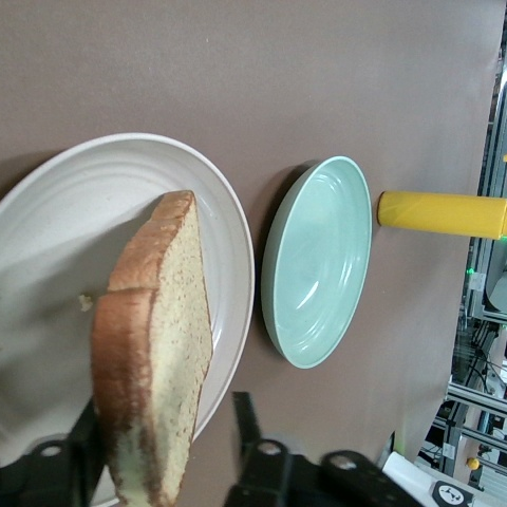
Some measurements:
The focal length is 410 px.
Q1. Would a gripper entering from the left border of the photo reach the plate at column 14, row 274 sooner than one entering from the right border?
A1. yes

Q2. If I poke the plate at column 14, row 274 on its right side, will it slide toward the centre of the photo?
A2. no

